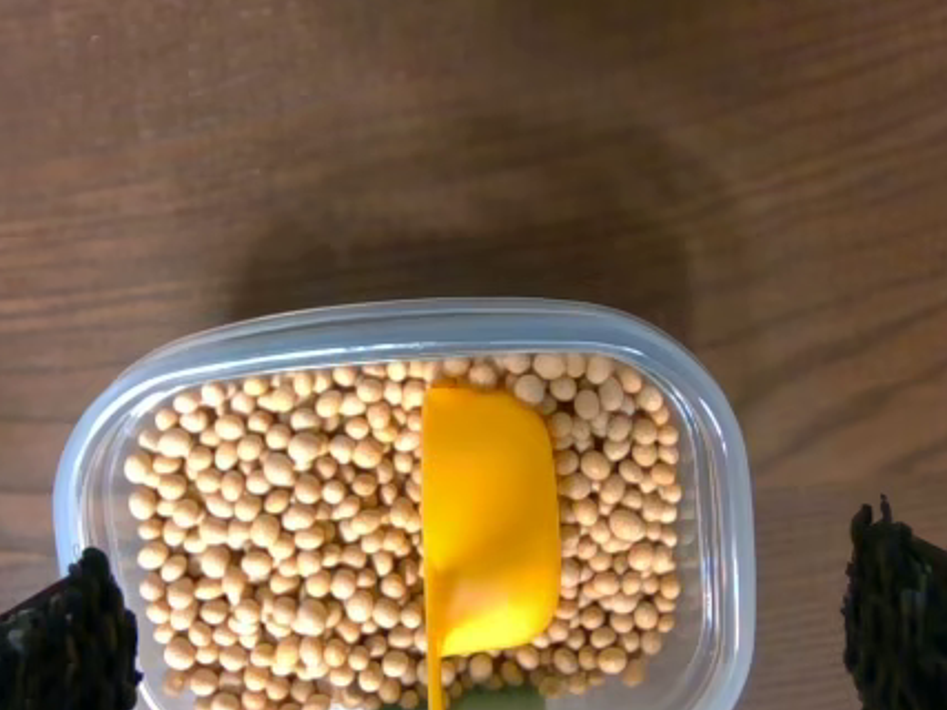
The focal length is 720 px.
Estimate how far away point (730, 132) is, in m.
0.221
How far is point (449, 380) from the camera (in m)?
0.175
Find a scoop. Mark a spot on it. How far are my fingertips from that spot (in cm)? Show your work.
Where the fingertips would meet: at (464, 613), depth ≈ 9.5 cm
Scoop: at (489, 471), depth ≈ 16.6 cm
Ahead = object depth - fingertip depth = 16.6 - 9.5 = 7.1 cm
Right of the fingertips ≈ 0.6 cm
Down from the fingertips ≈ -0.7 cm
Total distance = √(ahead² + right² + down²) = √(7.1² + 0.6² + (-0.7)²) = 7.2 cm
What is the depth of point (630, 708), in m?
0.183
